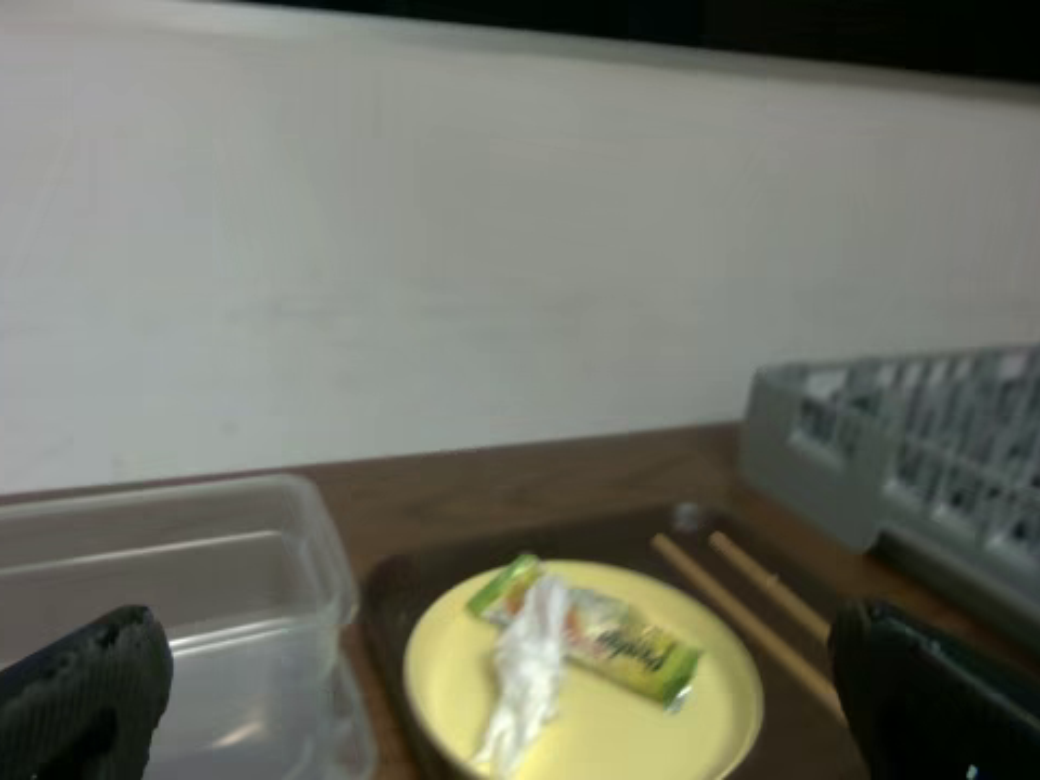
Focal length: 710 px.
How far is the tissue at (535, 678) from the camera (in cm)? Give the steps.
Physical size ≈ 3.3 cm
Edges: (497, 671), (561, 684)
Size in the image = √((561 - 497)² + (684 - 671)²) = 65 px
Distance from the camera = focal length · physical size / size in the image = 710 · 3.3 / 65 = 36.0 cm
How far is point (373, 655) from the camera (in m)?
0.399
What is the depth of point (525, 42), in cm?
58.1
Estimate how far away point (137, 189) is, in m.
0.518
